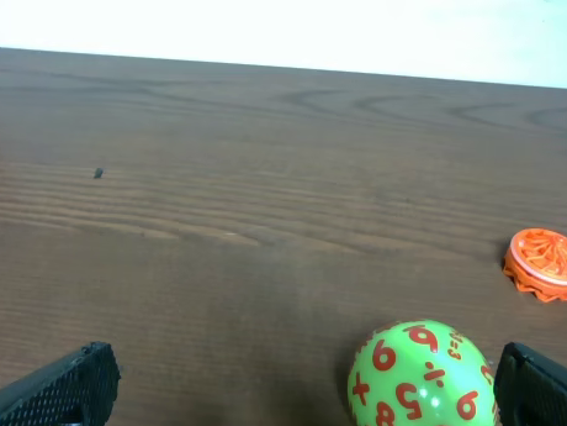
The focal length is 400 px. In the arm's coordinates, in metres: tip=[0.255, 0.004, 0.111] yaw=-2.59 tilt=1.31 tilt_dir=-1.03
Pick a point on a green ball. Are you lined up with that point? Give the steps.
Green ball: pixel (422, 377)
Spot straight below the gripper: below the picture
Gap right in the picture ≈ 0.052 m
Gap up in the picture ≈ 0.029 m
Picture right, in the arm's axes = (cos(yaw), sin(yaw)) = (cos(-2.59), sin(-2.59)) = (-0.852, -0.524)
Picture up, in the arm's axes = (-sin(yaw), cos(yaw)) = (0.524, -0.852)
Move = gap right × picture right + gap up × picture up = 0.052 × (-0.852, -0.524) + 0.029 × (0.524, -0.852) = (-0.029, -0.052) m
New position = tip + move = (0.255, 0.004) + (-0.029, -0.052) = (0.226, -0.048) m
Length of the move = √((-0.029)² + (-0.052)²) = 0.060 m
Lined up (within 0.02 m)? 0.060 ≥ 0.02, so no
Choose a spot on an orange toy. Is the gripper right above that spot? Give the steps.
Orange toy: pixel (547, 261)
Spot straight below the gripper: below the picture
Gap right in the picture ≈ 0.171 m
Gap up in the picture ≈ 0.135 m
Picture right, in the arm's axes = (cos(yaw), sin(yaw)) = (cos(-2.59), sin(-2.59)) = (-0.852, -0.524)
Picture up, in the arm's axes = (-sin(yaw), cos(yaw)) = (0.524, -0.852)
Move = gap right × picture right + gap up × picture up = 0.171 × (-0.852, -0.524) + 0.135 × (0.524, -0.852) = (-0.075, -0.205) m
New position = tip + move = (0.255, 0.004) + (-0.075, -0.205) = (0.180, -0.201) m
Length of the move = √((-0.075)² + (-0.205)²) = 0.218 m
Lined up (within 0.02 m)? 0.218 ≥ 0.02, so no
